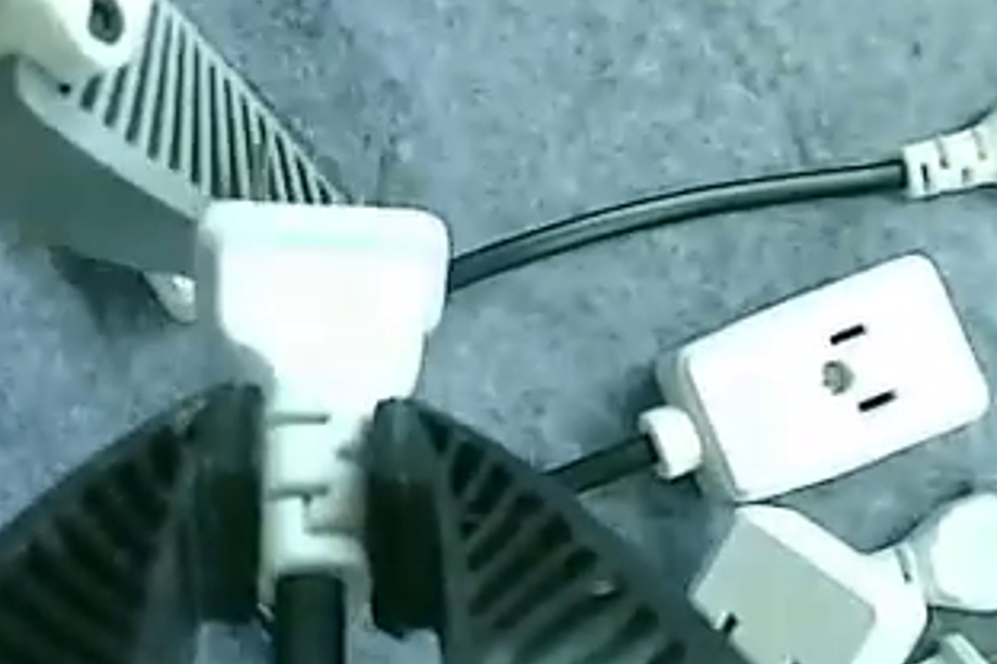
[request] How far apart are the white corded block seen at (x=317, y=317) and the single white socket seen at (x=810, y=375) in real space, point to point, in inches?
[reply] about 5.5 inches
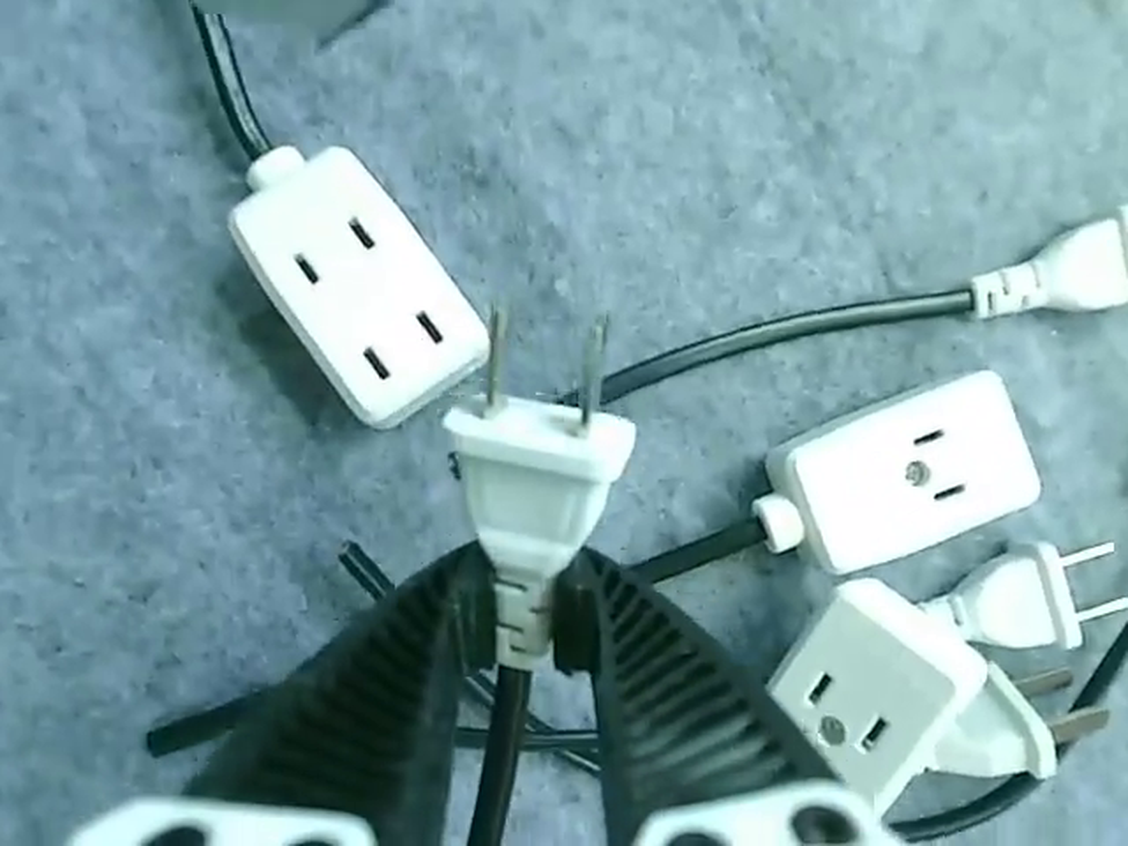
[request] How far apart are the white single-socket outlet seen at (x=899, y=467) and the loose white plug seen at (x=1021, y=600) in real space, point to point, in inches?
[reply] about 1.8 inches
